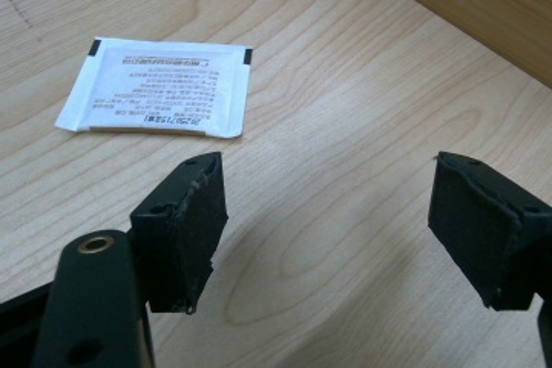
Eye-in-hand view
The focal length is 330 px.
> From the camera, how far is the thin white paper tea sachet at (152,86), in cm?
It's 13.7cm away.
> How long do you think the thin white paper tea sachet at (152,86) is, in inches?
close to 2.8in
